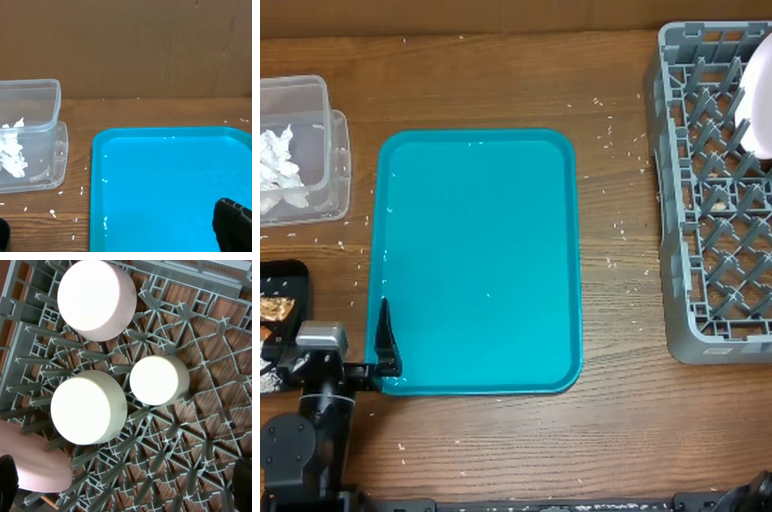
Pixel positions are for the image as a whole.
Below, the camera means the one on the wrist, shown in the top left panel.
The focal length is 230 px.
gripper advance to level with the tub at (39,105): 13.9 in
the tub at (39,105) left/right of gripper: Left
